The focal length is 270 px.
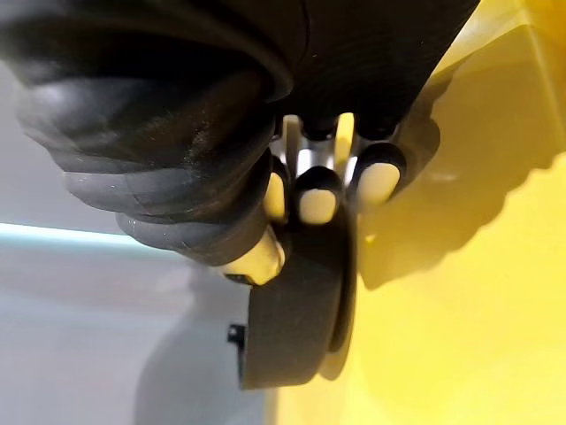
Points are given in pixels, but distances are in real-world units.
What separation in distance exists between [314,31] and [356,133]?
2.15 inches

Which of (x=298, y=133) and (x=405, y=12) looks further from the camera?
(x=298, y=133)

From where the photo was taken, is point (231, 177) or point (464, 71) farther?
point (464, 71)

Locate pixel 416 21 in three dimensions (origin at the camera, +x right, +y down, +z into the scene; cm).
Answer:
(3.4, -4.9, 6.4)

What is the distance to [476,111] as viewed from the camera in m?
0.127

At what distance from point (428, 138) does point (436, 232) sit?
51 millimetres

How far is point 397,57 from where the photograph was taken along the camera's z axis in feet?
0.238

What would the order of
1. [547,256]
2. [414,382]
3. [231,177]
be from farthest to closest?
[414,382]
[547,256]
[231,177]

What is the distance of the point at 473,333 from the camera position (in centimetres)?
11.9

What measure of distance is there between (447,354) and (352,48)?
139 millimetres

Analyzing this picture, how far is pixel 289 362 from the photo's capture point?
0.512ft

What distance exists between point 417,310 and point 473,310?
2.7 cm

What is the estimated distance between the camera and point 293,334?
0.148 m

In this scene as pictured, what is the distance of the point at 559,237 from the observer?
3.81 inches

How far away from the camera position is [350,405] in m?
0.166

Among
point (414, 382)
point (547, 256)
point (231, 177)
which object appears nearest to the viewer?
point (231, 177)

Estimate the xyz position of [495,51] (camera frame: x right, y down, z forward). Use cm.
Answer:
(10.2, -7.9, 12.0)

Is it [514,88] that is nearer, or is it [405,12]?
[405,12]

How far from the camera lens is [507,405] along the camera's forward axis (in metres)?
0.103

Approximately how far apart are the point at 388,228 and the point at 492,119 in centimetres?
7.1

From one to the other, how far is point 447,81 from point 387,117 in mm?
72

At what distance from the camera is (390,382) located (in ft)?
0.491

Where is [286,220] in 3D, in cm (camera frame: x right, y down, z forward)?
(0.5, -0.1, 12.6)
